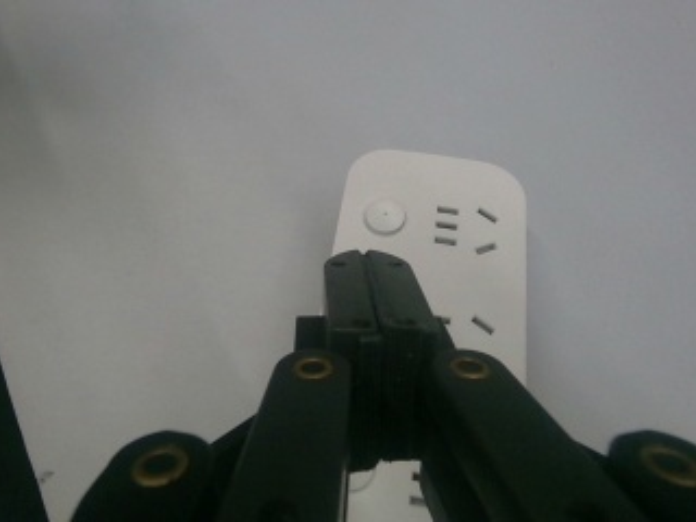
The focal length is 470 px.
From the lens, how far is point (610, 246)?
21.2 cm

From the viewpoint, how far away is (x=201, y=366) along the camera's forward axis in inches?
7.06

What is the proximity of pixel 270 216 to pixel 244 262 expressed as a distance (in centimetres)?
2.5

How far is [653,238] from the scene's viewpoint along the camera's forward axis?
21.4cm

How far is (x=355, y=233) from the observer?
0.172 meters

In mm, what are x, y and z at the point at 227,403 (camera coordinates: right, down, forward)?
(-45, 54, 174)

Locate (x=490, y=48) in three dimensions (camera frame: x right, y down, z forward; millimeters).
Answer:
(76, -114, 260)

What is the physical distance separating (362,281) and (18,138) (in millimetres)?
220

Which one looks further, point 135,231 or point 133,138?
point 133,138

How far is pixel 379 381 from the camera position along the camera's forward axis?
76 mm

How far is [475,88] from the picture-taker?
0.247 m

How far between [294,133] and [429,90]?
0.074m

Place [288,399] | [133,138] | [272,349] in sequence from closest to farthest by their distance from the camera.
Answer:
1. [288,399]
2. [272,349]
3. [133,138]

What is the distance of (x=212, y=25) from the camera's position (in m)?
0.260

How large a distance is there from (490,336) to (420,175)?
6.5cm

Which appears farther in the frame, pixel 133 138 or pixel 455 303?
pixel 133 138

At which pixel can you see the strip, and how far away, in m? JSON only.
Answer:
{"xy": [466, 233], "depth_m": 0.172}

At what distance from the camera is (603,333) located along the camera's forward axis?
0.638 feet
